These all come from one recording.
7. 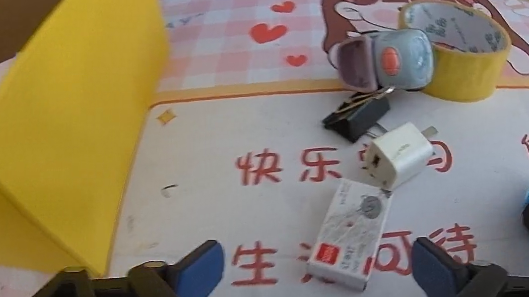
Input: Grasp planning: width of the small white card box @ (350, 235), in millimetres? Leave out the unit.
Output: 30
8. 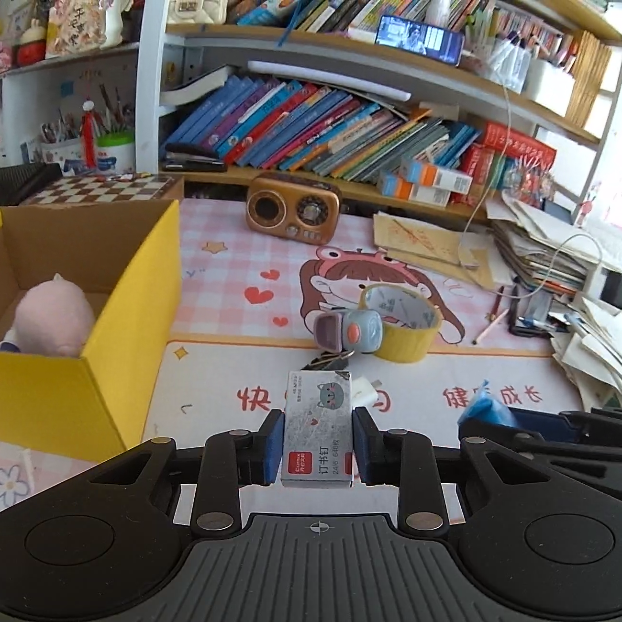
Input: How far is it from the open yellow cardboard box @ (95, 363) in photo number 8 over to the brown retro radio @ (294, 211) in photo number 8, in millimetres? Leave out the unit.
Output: 381
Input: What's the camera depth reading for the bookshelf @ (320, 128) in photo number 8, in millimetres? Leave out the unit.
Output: 608
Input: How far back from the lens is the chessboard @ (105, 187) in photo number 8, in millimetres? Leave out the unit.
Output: 484
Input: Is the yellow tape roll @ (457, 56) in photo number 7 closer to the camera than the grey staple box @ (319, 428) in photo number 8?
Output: no
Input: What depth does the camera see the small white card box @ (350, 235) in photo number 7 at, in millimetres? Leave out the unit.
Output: 179
